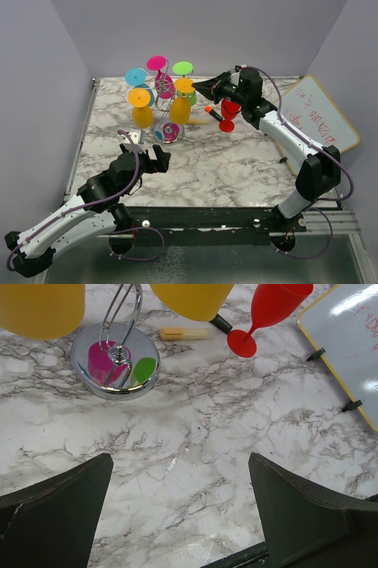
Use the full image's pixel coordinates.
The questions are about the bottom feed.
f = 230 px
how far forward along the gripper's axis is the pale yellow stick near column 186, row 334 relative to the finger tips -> 0.356 m
